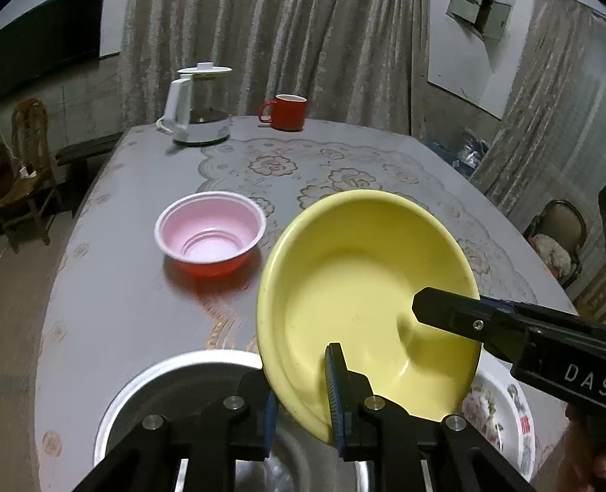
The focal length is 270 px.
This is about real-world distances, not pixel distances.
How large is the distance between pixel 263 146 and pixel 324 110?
58.08 inches

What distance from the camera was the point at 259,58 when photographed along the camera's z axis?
1.406 m

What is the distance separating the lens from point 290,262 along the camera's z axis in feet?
0.350

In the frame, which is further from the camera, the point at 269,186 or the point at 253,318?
the point at 269,186

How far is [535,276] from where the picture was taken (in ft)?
1.408

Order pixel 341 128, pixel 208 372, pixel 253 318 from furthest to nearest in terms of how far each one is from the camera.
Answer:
pixel 341 128, pixel 253 318, pixel 208 372

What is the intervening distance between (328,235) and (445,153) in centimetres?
256.9

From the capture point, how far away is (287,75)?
61.76 inches

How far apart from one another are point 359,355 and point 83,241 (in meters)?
0.374

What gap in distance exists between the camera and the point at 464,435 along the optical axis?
47 millimetres

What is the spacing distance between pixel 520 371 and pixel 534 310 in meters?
0.082

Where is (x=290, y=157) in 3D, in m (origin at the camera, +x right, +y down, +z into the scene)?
(-0.027, -0.185, 0.536)

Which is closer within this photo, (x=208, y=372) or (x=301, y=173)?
(x=208, y=372)

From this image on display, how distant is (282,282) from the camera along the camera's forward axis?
0.103 m

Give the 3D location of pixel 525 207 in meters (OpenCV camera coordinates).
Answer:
(2.029, -0.434, 1.813)

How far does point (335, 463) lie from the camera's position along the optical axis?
0.524 ft

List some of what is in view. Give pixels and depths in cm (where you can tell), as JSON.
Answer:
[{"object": "red mug", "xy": [285, 112], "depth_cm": 62.6}, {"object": "flowered plate", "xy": [511, 416], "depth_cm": 16.8}, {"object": "yellow bowl", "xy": [349, 289], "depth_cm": 13.7}, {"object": "pink bowl", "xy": [209, 232], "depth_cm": 31.8}, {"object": "steel basin", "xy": [165, 386], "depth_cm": 14.7}, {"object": "kettle", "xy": [197, 105]}]

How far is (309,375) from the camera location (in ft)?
0.359
